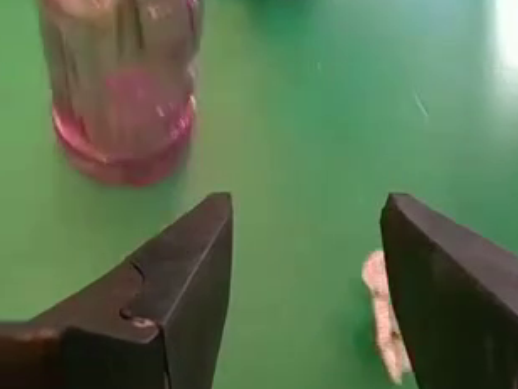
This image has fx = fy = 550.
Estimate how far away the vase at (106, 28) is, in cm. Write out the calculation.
Actual size ≈ 6.0 cm
Edges: (41, 28), (200, 28)
Size in pixels = 200 - 41 = 159 px
Distance = focal length · actual size / size in pixels = 550 · 6.0 / 159 = 20.8 cm
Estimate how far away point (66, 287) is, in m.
0.215
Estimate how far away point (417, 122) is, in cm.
30.5
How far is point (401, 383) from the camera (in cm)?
21.7
